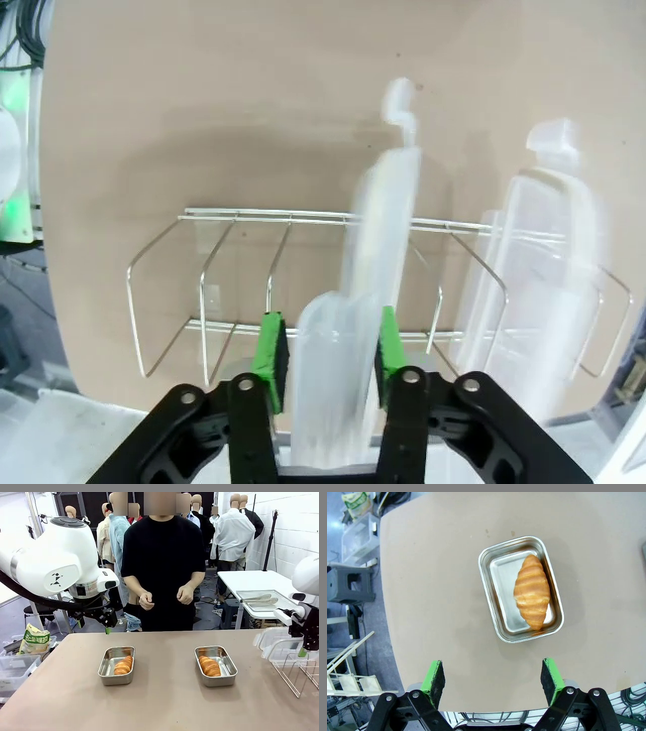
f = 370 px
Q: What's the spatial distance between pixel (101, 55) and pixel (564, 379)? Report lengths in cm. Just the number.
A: 51.8
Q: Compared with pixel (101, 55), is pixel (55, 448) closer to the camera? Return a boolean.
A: False
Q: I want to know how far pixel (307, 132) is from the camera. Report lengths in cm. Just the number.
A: 23.6
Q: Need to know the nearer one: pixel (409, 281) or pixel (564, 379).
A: pixel (409, 281)
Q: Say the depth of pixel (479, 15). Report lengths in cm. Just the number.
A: 21.1
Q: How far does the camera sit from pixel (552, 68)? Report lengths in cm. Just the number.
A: 22.2
